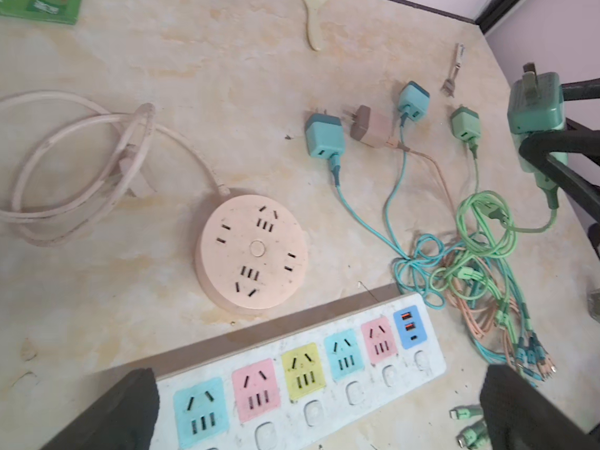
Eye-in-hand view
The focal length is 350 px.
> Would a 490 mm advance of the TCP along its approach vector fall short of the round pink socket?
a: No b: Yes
a
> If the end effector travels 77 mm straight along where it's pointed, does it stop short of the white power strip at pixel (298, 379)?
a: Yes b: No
a
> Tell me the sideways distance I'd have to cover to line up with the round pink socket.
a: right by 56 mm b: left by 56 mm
b
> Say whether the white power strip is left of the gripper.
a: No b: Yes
b
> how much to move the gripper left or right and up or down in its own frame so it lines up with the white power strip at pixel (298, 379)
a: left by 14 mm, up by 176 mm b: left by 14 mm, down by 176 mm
b
